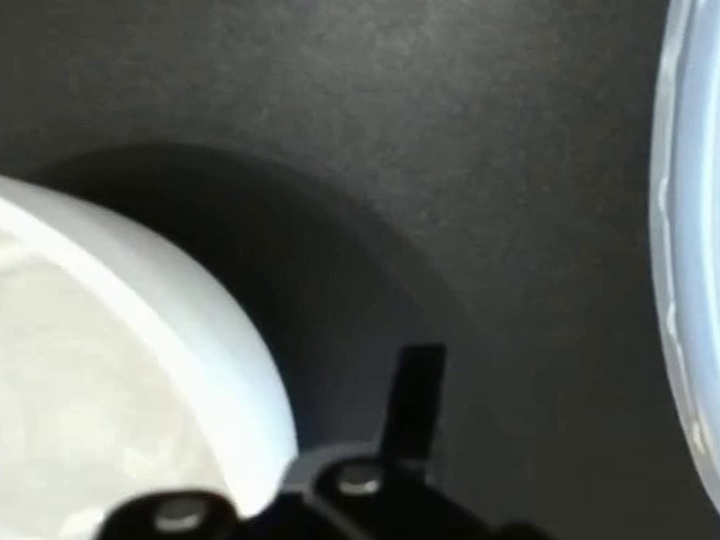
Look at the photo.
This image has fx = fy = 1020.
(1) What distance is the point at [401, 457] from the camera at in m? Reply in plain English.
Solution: Judging by eye, the point at [401, 457] is 0.126 m from the camera.
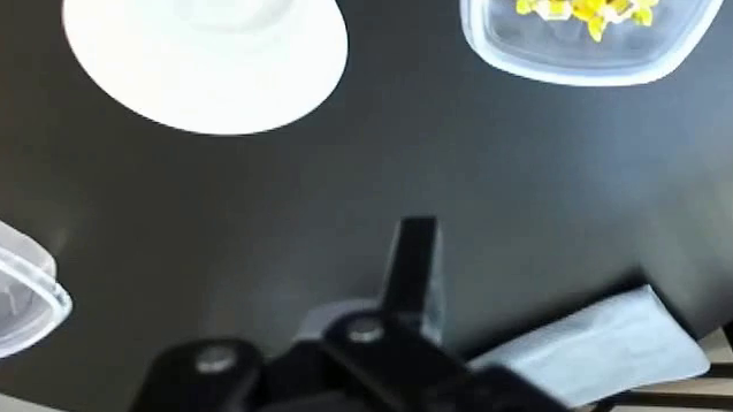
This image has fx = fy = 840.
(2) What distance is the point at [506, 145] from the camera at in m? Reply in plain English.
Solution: Judging by eye, the point at [506, 145] is 0.718 m from the camera.
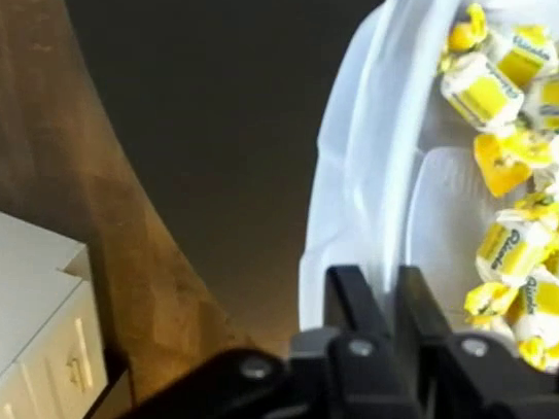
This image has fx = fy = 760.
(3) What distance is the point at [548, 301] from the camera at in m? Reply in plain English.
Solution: Judging by eye, the point at [548, 301] is 0.224 m from the camera.
